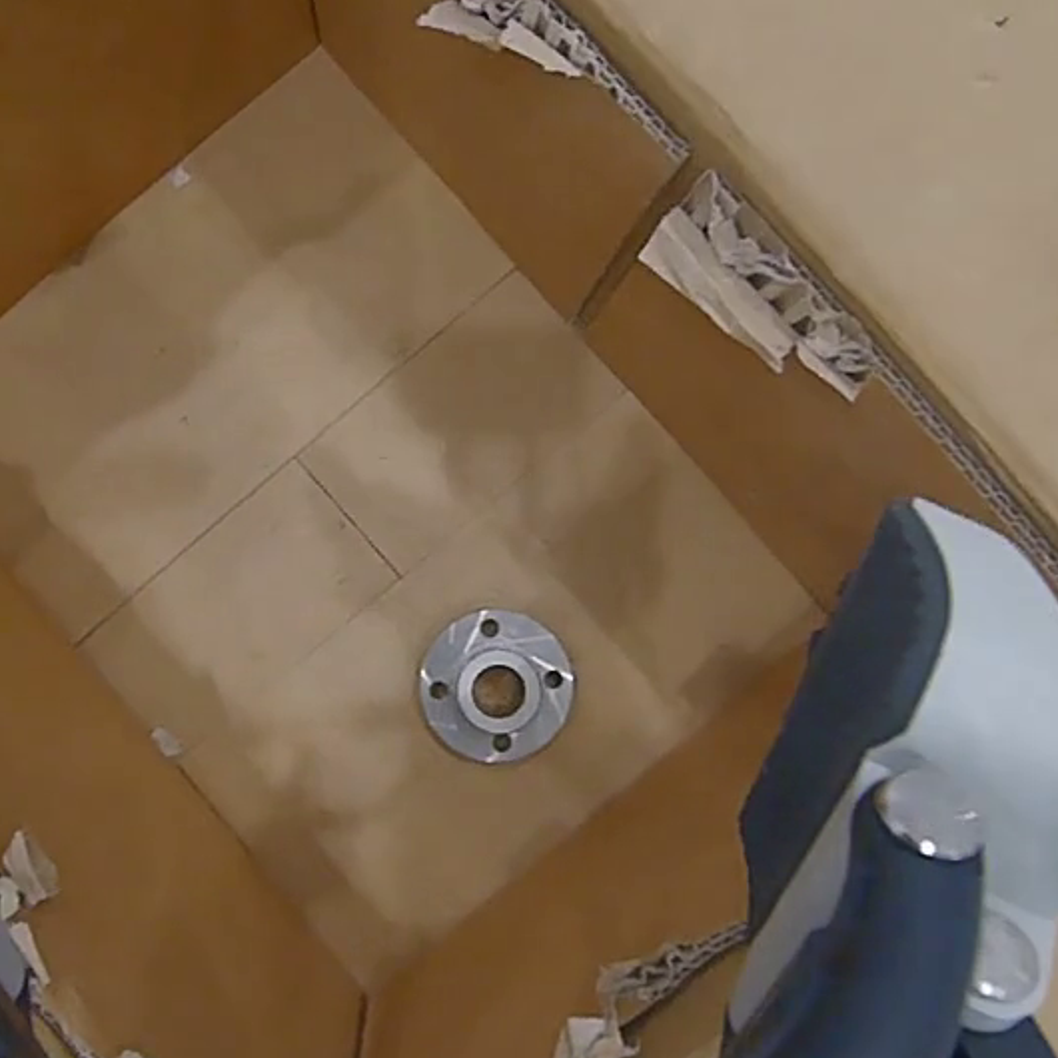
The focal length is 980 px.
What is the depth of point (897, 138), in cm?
19.5
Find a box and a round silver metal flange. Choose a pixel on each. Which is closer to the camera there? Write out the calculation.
Box: pixel (731, 22), depth ≈ 20.0 cm
Round silver metal flange: pixel (492, 681), depth ≈ 35.9 cm
Compare the depths: 20.0 < 35.9
Answer: box
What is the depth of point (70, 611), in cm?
36.9
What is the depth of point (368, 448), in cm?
37.0
